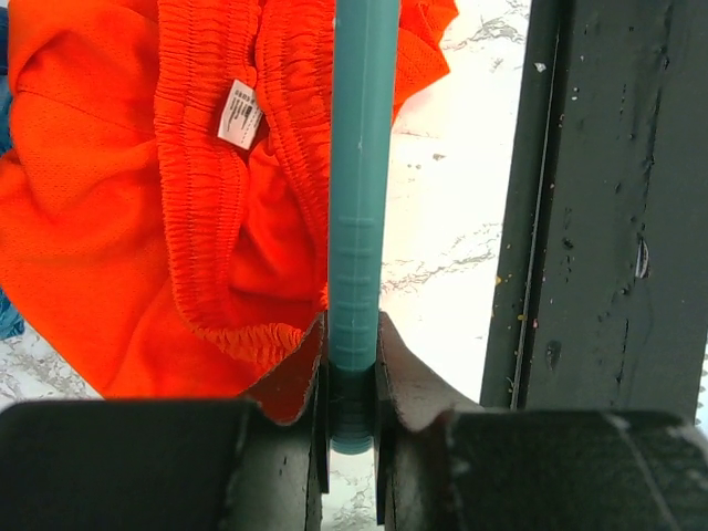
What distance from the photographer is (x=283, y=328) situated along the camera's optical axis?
0.657 ft

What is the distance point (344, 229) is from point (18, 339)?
0.295 m

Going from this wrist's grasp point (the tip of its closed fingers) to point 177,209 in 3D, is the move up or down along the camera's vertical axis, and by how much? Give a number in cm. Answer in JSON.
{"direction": "up", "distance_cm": 4.7}

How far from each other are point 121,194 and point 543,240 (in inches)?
9.92

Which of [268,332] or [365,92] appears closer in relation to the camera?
[365,92]

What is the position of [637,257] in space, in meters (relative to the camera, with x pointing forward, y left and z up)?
(0.280, -0.181, 0.007)

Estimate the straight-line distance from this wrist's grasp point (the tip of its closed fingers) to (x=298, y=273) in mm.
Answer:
124

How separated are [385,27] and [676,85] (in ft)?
0.932

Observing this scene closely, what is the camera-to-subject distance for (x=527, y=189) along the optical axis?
0.929 feet

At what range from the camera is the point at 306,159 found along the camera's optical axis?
9.25 inches

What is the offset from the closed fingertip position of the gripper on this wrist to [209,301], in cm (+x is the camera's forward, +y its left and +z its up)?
(7.4, 7.6, 0.1)

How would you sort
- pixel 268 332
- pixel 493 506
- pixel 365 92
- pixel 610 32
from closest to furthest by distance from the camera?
1. pixel 493 506
2. pixel 365 92
3. pixel 268 332
4. pixel 610 32

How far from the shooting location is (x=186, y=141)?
216 mm

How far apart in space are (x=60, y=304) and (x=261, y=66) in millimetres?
162

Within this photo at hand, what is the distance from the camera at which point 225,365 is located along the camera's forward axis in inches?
9.69

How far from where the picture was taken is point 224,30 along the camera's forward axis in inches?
8.50

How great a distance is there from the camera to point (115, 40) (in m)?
0.205

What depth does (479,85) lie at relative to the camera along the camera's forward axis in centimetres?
27.6

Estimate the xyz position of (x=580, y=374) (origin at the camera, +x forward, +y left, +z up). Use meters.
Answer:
(0.286, -0.146, -0.071)

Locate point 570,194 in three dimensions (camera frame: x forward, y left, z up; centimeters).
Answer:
(28.2, -13.7, 4.8)

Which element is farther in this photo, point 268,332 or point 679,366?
point 679,366

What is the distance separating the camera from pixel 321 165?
232mm

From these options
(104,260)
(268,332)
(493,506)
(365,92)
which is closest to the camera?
(493,506)

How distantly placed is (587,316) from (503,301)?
0.182 feet

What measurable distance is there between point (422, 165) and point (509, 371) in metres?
0.149

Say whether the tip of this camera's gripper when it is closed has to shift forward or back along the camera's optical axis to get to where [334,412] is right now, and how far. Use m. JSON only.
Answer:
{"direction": "back", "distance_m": 0.038}

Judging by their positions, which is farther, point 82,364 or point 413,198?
point 413,198
